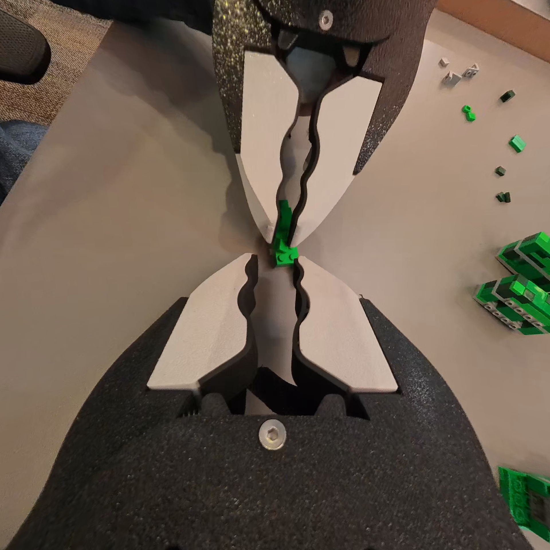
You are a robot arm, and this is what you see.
1. For this image, determine the depth of pixel (39, 342).
5.1 inches
2. Need depth of pixel (499, 72) from the camera.
11.4 inches
3. Need the closer of pixel (125, 382) and pixel (291, 288) to the camera.
Pixel (125, 382)
4. Say the depth of pixel (358, 425).
2.0 inches
